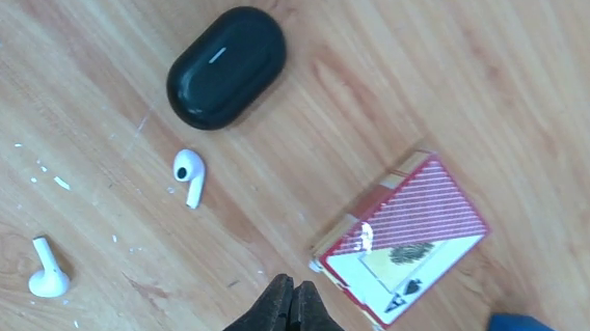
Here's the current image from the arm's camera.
- length (the black case at column 225, row 69): 0.066 m.
- the black case at column 225, row 69 aperture needed: 0.038 m.
- est. distance the white earbud at column 188, row 166 to the black case at column 225, row 69: 0.055 m.
- the red patterned box at column 408, row 229 width: 0.089 m.
